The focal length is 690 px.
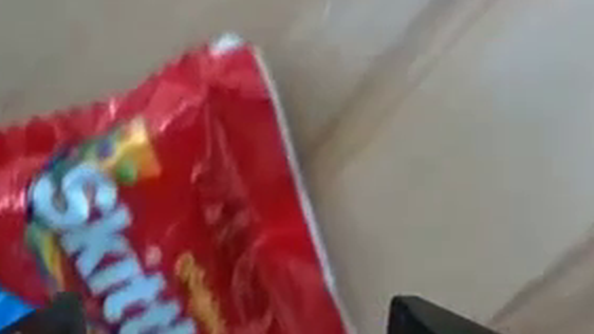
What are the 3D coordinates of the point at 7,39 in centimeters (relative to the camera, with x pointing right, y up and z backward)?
(-5.4, 2.4, -12.2)

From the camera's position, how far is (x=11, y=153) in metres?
0.12

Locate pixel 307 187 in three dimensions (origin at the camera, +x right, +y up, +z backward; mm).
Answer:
(2, -4, -141)

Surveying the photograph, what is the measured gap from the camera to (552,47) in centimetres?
14.4

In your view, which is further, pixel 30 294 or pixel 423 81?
pixel 423 81

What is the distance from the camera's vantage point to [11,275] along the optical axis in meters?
0.12

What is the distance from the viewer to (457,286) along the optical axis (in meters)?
0.15

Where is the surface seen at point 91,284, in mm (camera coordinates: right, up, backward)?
(-37, -21, -119)

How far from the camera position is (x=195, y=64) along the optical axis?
0.377 ft

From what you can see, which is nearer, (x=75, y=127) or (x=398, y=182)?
(x=75, y=127)

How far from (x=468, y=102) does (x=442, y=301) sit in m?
0.04

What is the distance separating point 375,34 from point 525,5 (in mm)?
29

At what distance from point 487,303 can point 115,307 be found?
3.19 inches

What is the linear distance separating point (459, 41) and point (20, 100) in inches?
3.35

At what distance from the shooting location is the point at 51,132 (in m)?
0.12

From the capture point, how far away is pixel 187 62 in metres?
0.12

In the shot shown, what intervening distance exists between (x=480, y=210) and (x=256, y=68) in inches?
2.39

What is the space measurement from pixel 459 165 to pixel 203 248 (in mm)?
56

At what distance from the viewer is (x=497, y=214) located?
0.493 feet

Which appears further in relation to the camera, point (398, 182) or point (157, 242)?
point (398, 182)

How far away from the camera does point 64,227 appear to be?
11.5cm
